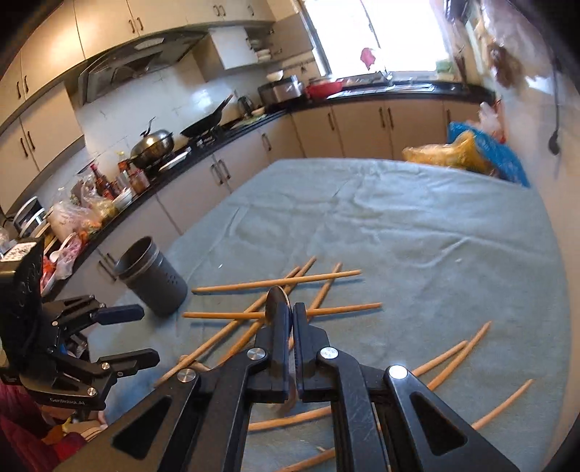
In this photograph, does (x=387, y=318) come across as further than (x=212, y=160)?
No

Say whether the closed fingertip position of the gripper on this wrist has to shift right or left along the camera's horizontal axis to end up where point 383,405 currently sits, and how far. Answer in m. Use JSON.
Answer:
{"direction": "right", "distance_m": 0.031}

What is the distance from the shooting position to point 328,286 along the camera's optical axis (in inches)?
9.69

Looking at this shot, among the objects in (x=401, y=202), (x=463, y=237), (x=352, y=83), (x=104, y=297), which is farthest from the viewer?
(x=352, y=83)

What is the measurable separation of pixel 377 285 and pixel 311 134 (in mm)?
1556

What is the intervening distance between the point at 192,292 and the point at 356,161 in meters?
0.43

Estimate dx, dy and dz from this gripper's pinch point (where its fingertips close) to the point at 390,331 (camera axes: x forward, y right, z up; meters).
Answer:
(0.053, 0.098, -0.039)

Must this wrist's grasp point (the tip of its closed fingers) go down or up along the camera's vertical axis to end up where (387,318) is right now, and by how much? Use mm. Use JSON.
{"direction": "down", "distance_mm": 29}

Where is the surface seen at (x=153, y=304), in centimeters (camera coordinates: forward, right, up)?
(27.8, -19.3, -7.8)

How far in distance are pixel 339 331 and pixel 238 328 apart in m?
0.12

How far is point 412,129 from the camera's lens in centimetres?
101.5

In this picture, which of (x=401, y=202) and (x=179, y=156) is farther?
(x=179, y=156)

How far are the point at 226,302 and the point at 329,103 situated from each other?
4.774ft

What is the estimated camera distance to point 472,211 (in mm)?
241

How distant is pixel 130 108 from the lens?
101.1 centimetres

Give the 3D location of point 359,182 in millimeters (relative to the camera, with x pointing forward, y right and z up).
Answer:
(391, 140, 131)

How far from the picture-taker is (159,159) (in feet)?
3.44

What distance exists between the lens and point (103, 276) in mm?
790

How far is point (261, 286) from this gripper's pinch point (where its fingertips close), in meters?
0.15

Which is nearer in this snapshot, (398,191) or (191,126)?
(398,191)

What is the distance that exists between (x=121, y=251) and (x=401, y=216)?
3.593 feet

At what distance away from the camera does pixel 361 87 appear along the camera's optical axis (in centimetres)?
136.9

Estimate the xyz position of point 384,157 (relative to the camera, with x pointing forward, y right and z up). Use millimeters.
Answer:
(1283, 655, 620)

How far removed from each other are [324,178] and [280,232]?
0.576 feet

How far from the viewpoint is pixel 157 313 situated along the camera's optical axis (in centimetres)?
29.1

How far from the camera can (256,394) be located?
6.2 centimetres

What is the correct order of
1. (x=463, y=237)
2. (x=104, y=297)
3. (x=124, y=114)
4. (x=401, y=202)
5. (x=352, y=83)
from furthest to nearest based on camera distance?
(x=352, y=83)
(x=124, y=114)
(x=104, y=297)
(x=401, y=202)
(x=463, y=237)
